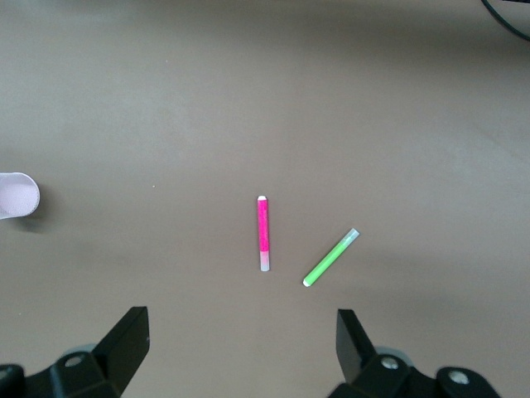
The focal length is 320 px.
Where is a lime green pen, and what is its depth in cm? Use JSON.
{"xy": [337, 250], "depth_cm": 55.9}
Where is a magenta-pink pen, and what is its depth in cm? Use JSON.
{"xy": [262, 201], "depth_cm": 55.9}
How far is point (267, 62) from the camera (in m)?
0.550
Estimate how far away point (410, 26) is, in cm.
53.2
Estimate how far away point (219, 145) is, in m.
0.566
